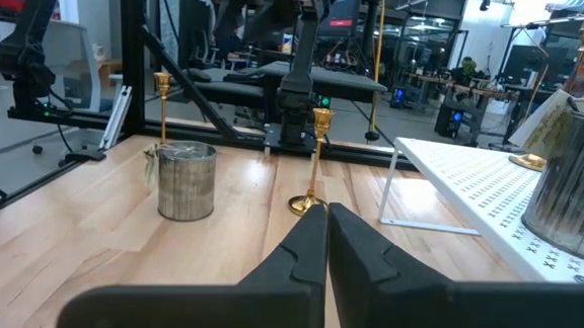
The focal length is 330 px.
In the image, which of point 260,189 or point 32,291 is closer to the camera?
point 32,291

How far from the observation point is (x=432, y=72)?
4.58 metres

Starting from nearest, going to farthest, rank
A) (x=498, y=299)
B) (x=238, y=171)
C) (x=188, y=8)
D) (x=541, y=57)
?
(x=498, y=299), (x=238, y=171), (x=188, y=8), (x=541, y=57)

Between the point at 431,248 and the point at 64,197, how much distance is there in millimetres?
524

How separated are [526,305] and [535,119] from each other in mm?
274

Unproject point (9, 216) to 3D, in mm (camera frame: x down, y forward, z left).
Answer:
(64, 410, 348)

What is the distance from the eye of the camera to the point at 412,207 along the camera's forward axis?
580mm

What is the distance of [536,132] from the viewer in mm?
249

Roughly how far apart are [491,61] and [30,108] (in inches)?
197.77

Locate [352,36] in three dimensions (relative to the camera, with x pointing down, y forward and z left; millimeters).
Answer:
(-437, 1125, -207)

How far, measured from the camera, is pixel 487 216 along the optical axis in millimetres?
263

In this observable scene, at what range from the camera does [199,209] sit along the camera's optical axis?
1.480 feet

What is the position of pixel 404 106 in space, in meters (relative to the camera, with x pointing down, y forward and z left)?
(-0.851, 4.868, -1.665)

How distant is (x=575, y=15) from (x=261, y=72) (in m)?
4.53

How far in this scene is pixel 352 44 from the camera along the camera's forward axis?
1241 mm

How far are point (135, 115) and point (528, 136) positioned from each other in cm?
73.3

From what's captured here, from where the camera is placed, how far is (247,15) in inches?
19.31

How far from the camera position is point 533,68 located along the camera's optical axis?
404.3 cm

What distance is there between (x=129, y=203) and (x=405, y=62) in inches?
190.42

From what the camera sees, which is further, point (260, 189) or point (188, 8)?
point (188, 8)

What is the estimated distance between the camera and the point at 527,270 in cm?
20.5

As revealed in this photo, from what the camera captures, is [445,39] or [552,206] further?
[445,39]

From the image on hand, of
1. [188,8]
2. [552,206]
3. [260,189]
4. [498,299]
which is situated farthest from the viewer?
[188,8]
